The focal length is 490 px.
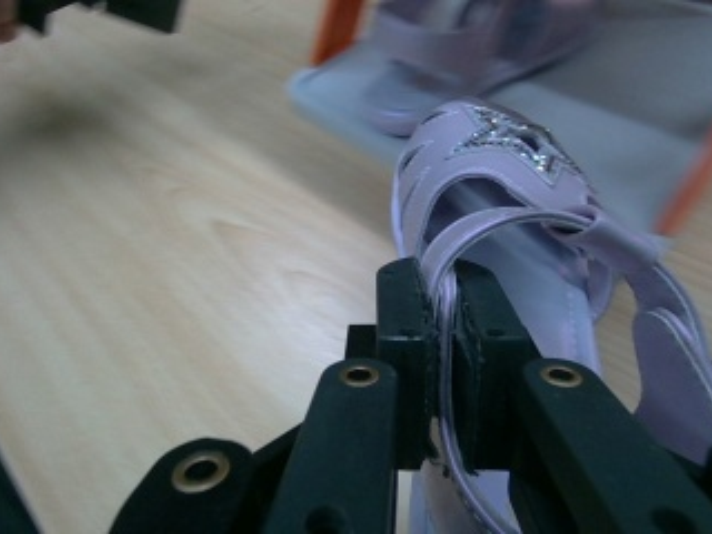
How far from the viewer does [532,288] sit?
12.7cm

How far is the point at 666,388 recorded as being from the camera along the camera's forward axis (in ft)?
0.348

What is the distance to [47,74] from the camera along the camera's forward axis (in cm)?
39.2

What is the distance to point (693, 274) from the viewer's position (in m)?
0.201

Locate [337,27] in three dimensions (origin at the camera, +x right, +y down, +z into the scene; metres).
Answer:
(-0.012, -0.156, 0.316)

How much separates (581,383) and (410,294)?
1.37 inches

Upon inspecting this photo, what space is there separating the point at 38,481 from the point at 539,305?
0.639 feet

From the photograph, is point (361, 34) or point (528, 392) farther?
point (361, 34)

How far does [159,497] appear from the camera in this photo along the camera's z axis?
0.175 ft

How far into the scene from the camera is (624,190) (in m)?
0.224

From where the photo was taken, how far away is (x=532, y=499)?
2.67 inches

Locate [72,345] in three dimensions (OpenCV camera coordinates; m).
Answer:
(-0.128, 0.036, 0.228)

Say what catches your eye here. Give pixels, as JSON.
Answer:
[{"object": "lilac sandal", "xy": [523, 234]}]

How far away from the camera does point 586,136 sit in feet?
0.820

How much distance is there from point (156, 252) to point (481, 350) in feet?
0.719

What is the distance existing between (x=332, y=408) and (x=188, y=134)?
0.291 meters

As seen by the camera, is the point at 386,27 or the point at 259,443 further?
the point at 386,27

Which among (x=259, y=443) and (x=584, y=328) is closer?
(x=584, y=328)
